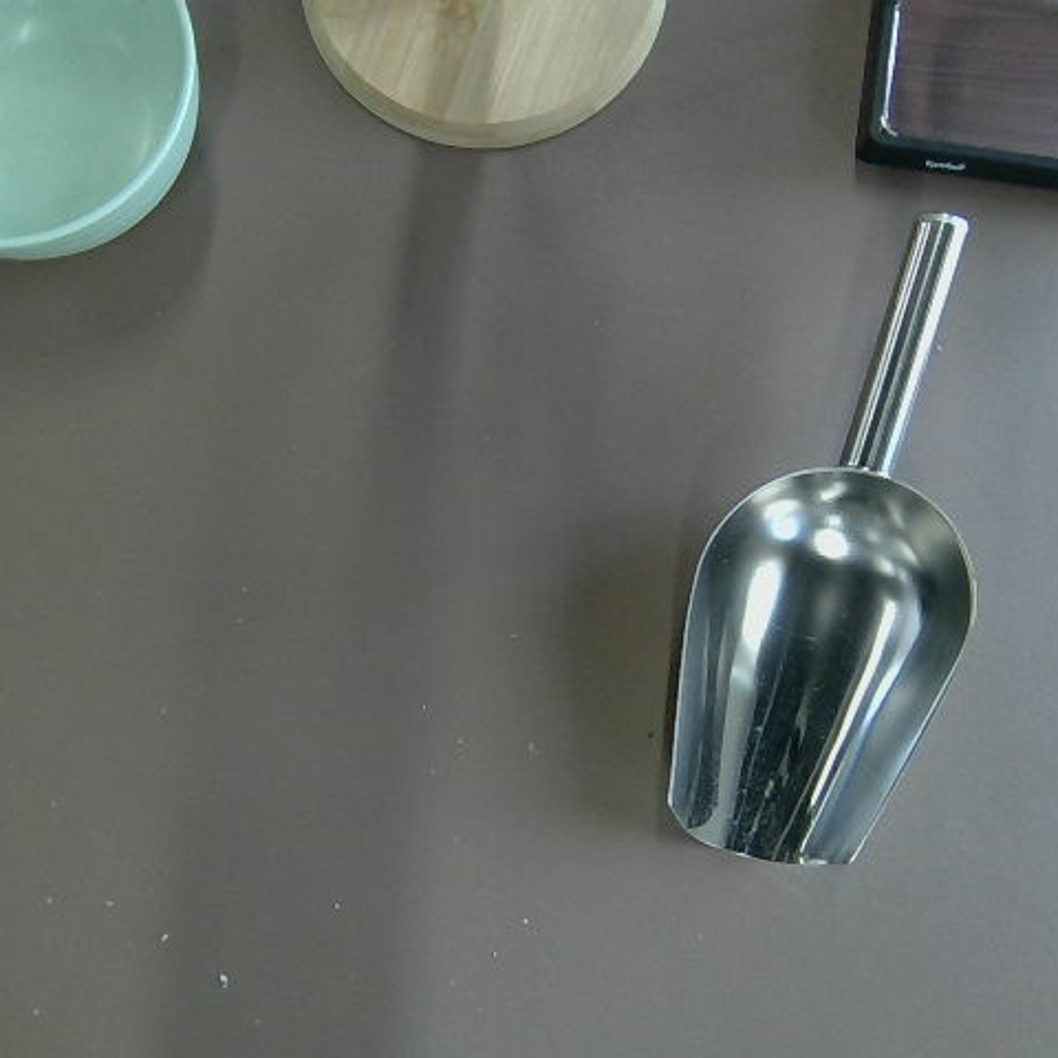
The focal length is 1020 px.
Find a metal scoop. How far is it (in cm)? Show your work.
Pixel: (832, 585)
Edges: (748, 497), (974, 585)
Size in pixels = √((974 − 748)² + (585 − 497)²) = 243 px
Actual size ≈ 8.3 cm
Depth = focal length × actual size / size in pixels = 1020 × 8.3 / 243 = 34.8 cm
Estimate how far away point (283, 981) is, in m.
0.376
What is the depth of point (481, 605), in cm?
39.3
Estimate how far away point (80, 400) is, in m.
0.402
